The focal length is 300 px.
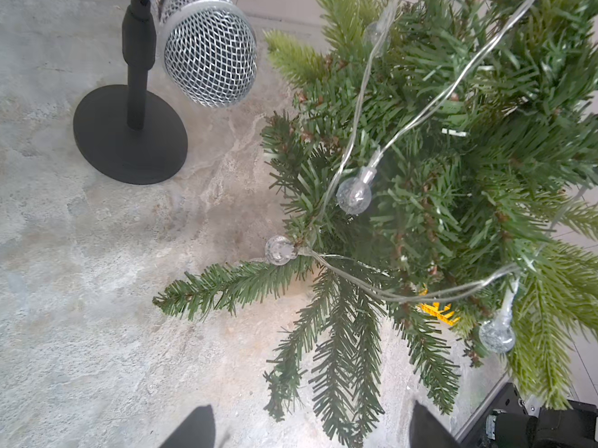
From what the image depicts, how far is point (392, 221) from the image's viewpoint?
16.9 cm

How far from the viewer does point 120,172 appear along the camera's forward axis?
340 mm

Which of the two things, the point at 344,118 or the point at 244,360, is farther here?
the point at 244,360

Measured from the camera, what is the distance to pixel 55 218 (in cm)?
30.5

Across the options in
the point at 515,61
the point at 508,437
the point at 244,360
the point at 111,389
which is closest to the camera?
the point at 515,61

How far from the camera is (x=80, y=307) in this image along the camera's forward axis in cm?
28.9

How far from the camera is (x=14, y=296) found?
0.890 feet

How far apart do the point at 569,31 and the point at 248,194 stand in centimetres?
33.8

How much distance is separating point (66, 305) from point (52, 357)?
0.04m

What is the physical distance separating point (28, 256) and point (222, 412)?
0.23 metres

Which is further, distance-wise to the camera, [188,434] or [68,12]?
[68,12]

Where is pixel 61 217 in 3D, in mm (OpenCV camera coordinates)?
(-230, -5, 308)

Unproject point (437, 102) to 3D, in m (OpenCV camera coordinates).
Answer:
(0.070, -0.057, 0.152)

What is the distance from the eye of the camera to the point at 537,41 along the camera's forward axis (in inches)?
5.57

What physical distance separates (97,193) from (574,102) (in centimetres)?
39.0

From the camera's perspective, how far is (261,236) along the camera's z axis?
402 mm

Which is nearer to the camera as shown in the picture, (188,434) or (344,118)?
(188,434)

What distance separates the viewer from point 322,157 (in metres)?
0.18

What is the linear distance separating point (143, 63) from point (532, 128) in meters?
0.29

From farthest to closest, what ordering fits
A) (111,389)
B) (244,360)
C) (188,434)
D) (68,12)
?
(68,12) → (244,360) → (111,389) → (188,434)

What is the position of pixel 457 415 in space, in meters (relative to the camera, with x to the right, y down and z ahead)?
(0.253, 0.285, 0.454)

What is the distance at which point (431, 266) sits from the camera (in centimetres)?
16.2

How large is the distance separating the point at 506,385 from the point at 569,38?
0.58m
